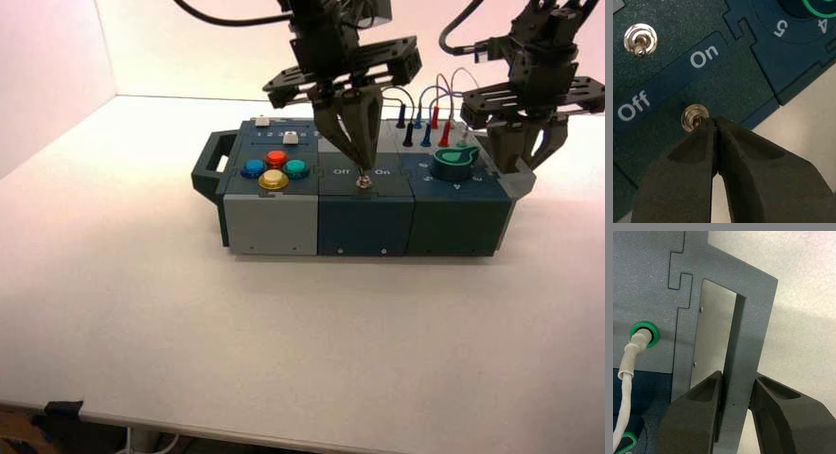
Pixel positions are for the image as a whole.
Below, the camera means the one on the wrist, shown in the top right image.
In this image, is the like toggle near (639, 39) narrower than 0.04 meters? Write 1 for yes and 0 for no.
1
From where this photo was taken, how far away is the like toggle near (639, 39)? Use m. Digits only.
0.144
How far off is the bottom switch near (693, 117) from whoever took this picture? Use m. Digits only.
0.163
